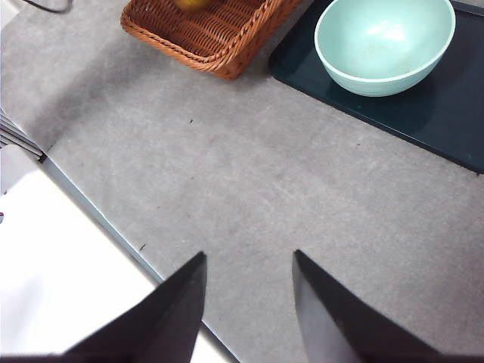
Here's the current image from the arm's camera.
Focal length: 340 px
Question: Which half of the picture (left or right) would you mask so that the part of the bowl at (379, 47) disappears?
Answer: Right

Question: Starting at the middle of the photo, does the path to the bowl at (379, 47) head towards or away from the left border?
Answer: Away from

